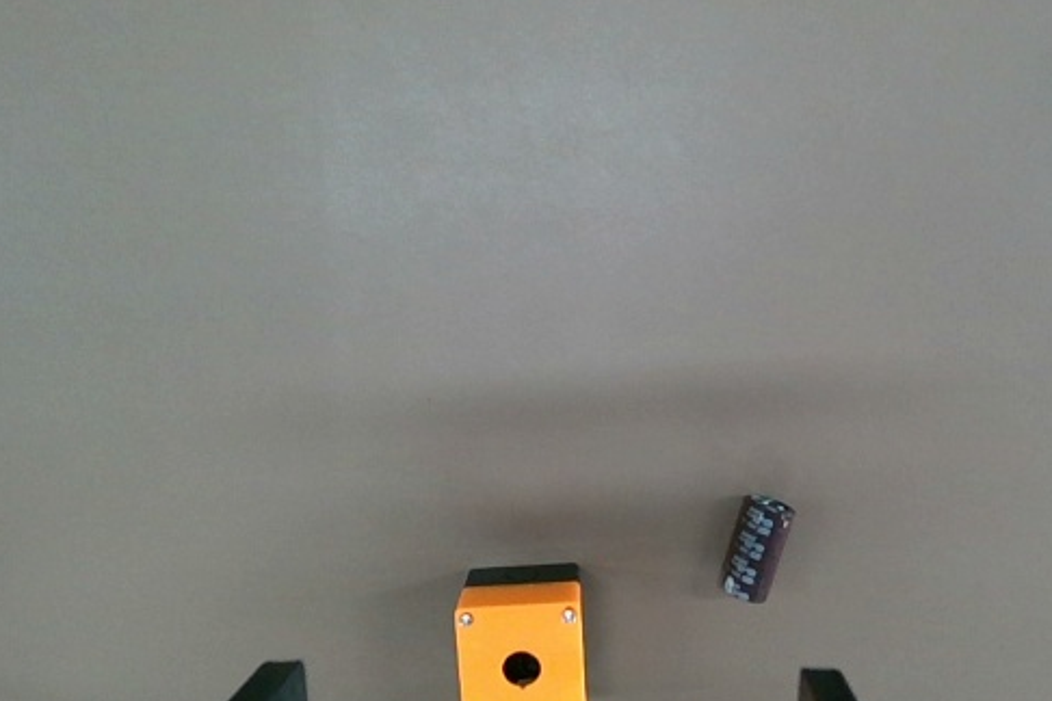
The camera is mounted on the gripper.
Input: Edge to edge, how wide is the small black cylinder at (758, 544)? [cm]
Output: About 3 cm.
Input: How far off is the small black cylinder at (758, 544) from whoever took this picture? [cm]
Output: I'd estimate 51 cm.
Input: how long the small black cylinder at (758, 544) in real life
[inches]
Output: About 3 in, I think.
